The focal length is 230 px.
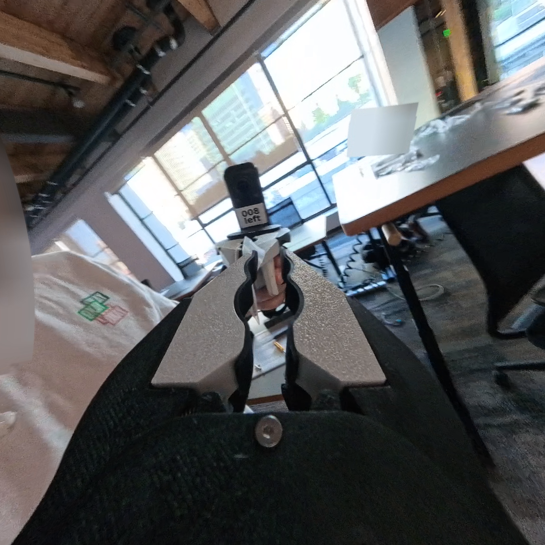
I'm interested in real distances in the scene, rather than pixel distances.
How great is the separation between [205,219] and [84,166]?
7.280 ft

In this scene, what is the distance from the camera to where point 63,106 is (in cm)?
306.2

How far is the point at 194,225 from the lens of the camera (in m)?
4.786

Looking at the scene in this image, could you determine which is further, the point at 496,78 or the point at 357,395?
the point at 496,78

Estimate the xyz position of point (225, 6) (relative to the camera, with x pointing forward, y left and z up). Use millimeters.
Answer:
(2801, 579, 3260)

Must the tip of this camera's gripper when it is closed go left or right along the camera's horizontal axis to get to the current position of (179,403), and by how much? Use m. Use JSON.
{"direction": "left", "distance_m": 0.023}

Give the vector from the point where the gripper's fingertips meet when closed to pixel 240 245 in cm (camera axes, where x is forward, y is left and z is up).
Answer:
(7.4, 3.0, 1.3)

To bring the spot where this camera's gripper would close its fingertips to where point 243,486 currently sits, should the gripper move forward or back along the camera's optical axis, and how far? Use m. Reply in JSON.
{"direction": "back", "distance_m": 0.111}

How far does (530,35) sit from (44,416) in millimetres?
5145

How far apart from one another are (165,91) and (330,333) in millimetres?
4088

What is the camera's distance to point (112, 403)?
59mm

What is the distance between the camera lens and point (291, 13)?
9.091 feet

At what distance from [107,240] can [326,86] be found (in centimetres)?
505.9

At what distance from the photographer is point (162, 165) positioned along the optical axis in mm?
4251

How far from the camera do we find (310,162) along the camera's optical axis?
147.95 inches

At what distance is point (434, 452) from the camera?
0.165ft

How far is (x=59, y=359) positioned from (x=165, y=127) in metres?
4.378

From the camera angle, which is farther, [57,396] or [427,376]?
[57,396]

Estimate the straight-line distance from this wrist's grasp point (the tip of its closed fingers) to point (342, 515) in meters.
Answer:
0.127

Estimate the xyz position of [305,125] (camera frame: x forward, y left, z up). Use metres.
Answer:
(3.550, -0.513, 2.290)

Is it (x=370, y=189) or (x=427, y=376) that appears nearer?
(x=427, y=376)

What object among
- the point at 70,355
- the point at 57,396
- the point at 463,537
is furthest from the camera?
the point at 70,355

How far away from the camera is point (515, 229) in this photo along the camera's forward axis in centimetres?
81.6

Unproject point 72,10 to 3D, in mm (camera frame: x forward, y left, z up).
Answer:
(2115, 1852, 2427)

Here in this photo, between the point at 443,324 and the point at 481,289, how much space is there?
388 mm

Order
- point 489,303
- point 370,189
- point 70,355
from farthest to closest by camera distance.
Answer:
point 489,303
point 370,189
point 70,355

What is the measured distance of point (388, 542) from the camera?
3.7 centimetres
